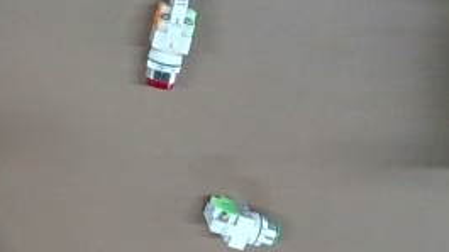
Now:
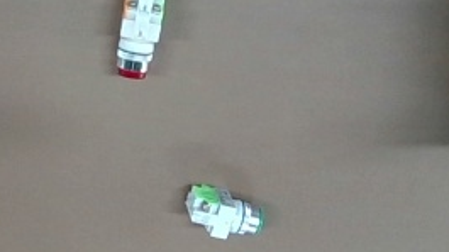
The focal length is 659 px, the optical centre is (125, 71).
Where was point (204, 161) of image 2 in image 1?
[224, 173]
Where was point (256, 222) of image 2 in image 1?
[272, 234]
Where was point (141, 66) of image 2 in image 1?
[169, 77]
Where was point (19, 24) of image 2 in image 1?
[52, 31]
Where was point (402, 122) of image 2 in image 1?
[416, 143]
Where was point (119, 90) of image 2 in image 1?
[146, 100]
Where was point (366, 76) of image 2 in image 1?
[384, 98]
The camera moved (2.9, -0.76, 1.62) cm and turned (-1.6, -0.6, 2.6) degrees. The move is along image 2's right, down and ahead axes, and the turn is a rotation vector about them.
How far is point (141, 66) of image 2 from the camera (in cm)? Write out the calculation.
Match in image 1: (169, 77)
Lens distortion: small
Corrected for the turn = (169, 77) rotated by (1.6, 0.6, -2.6) degrees = (176, 56)
Disparity in x = 176 - 141 = 35 px
Pixels from centre = 176 - 125 = 51 px
Depth = (focal length · move right - pixels from centre · move ahead) / disparity = (659 · 2.9 - 51 · 1.62) / 35 = (1911.1 - 82.62) / 35 = 1828.48 / 35 = 52.2 cm
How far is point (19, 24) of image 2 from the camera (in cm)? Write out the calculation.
Match in image 1: (52, 31)
Lens distortion: small
Corrected for the turn = (52, 31) rotated by (1.6, 0.6, -2.6) degrees = (57, 16)
Disparity in x = 57 - 19 = 38 px
Pixels from centre = 57 - 125 = -68 px
Depth = (focal length · move right - pixels from centre · move ahead) / disparity = (659 · 2.9 - (-68) · 1.62) / 38 = (1911.1 - (-110.16)) / 38 = 2021.26 / 38 = 53.2 cm
